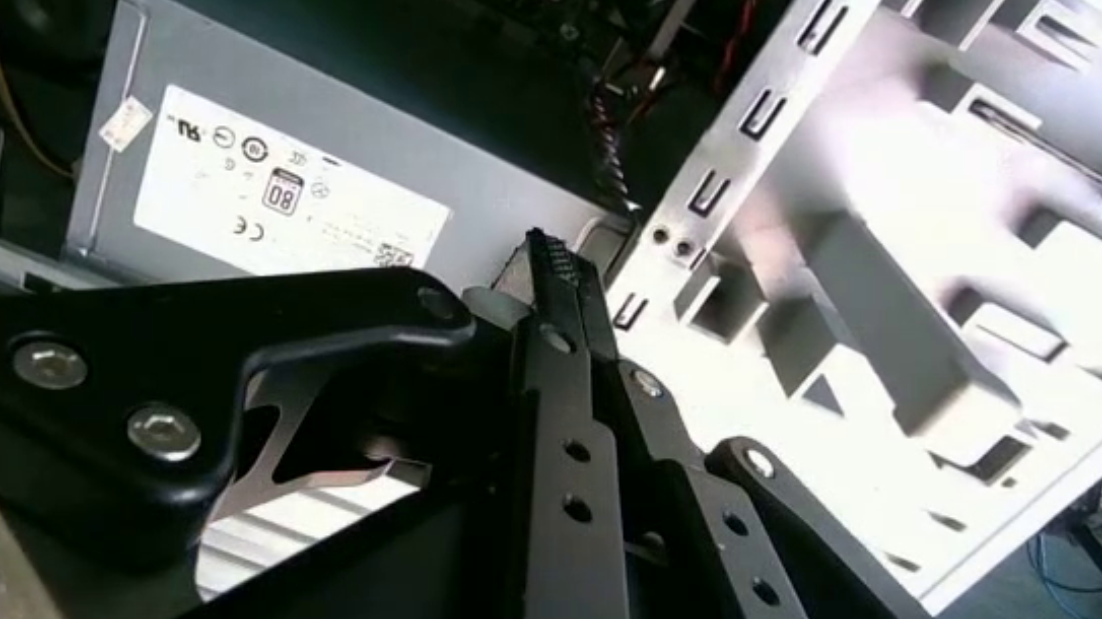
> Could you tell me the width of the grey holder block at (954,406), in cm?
3.0 cm
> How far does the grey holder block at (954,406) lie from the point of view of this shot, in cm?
25.6 cm
